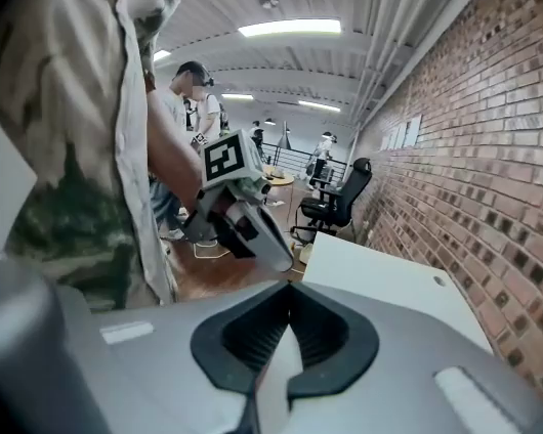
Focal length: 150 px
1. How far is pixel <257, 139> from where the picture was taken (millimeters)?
Pixel <257, 139> sits about 2991 mm away.
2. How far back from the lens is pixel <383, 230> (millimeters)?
Roughly 1146 mm.
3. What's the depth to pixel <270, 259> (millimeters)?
I'd estimate 183 mm.
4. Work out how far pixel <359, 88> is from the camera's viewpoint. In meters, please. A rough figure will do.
It's roughly 2.07 m from the lens.
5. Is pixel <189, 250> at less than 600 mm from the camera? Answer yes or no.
No.
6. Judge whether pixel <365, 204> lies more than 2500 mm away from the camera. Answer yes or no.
No.
